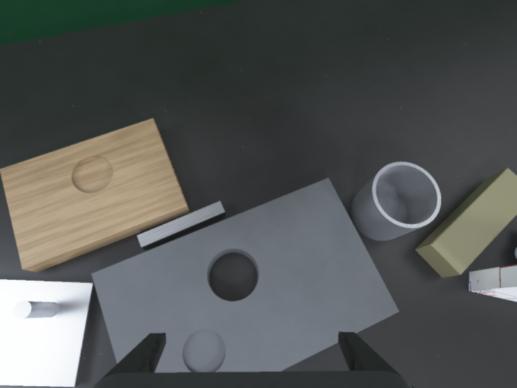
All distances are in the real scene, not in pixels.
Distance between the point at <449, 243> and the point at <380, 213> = 7.5 cm
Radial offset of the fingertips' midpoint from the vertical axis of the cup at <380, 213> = 15.7 cm
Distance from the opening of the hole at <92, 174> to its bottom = 0.4 cm
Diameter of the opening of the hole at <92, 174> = 3.5 cm
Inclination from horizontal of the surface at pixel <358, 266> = 0°
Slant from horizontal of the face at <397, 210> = 0°
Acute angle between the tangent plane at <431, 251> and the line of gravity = 1°
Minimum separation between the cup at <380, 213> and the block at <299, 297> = 0.9 cm
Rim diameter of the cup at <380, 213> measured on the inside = 4.9 cm
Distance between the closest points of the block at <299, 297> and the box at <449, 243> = 4.9 cm
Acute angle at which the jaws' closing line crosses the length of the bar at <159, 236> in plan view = 25°
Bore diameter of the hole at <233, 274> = 4.2 cm
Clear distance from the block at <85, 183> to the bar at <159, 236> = 0.5 cm
